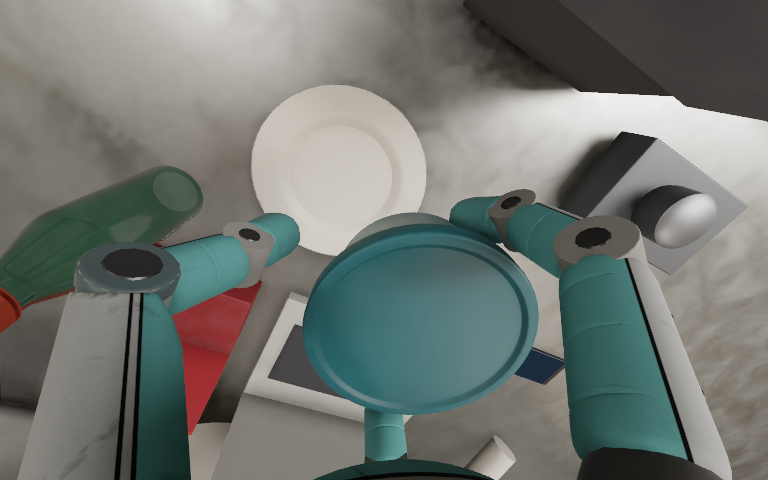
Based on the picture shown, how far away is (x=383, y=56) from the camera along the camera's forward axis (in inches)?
11.91

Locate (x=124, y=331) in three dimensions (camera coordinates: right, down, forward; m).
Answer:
(-0.057, 0.020, 0.065)

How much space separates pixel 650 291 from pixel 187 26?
15.35 inches

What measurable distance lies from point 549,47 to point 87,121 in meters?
0.46

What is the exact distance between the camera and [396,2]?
0.927ft

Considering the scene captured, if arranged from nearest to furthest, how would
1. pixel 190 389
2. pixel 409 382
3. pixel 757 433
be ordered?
pixel 409 382
pixel 190 389
pixel 757 433

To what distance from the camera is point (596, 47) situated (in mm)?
223

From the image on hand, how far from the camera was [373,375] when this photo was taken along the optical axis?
5.65 inches

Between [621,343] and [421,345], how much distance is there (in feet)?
0.28

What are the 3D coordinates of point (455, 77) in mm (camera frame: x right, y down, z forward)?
(75, -171, 315)

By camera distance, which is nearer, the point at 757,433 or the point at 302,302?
the point at 302,302

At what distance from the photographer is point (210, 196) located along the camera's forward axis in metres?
0.36

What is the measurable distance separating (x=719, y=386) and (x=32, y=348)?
1228 millimetres

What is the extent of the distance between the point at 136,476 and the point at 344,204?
1.086ft

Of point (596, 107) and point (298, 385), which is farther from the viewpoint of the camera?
point (298, 385)

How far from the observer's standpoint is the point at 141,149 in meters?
0.33

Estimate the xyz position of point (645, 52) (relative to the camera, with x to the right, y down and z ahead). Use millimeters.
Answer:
(158, -113, 180)

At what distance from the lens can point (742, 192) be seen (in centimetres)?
39.9

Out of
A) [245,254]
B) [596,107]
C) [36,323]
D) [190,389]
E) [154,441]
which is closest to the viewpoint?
[154,441]

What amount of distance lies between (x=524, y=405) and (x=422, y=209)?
1.586 ft

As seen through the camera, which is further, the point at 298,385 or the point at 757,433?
the point at 757,433

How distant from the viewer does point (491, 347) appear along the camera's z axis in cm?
13.8

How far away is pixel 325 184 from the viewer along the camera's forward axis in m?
0.36
